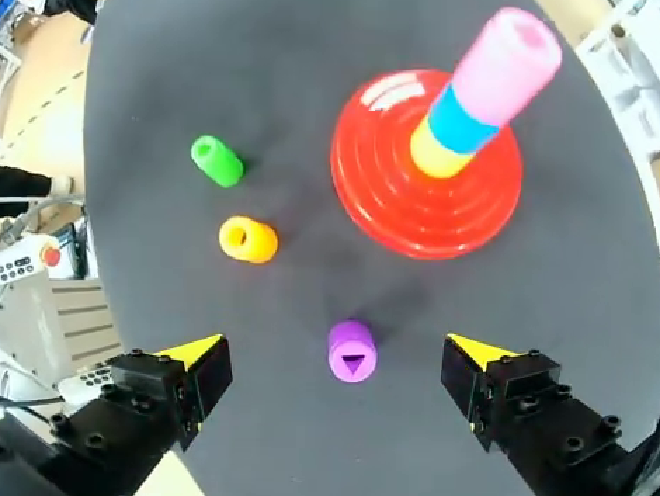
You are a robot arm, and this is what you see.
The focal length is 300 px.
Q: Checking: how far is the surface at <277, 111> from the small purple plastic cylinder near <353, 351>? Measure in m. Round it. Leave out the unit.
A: 0.21
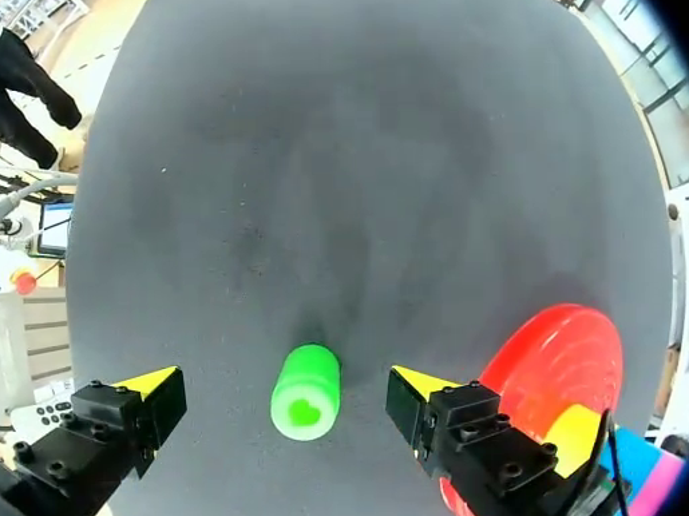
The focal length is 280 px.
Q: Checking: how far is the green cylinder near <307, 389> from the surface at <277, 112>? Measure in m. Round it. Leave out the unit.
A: 0.14
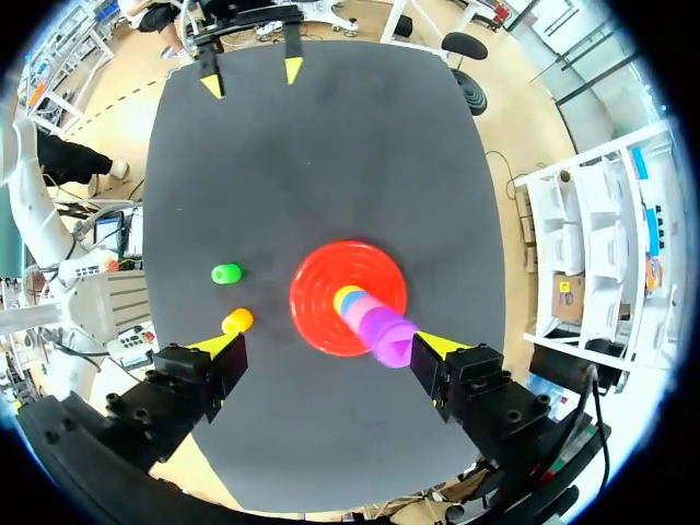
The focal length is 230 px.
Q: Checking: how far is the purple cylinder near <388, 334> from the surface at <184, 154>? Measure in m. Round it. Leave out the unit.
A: 0.42
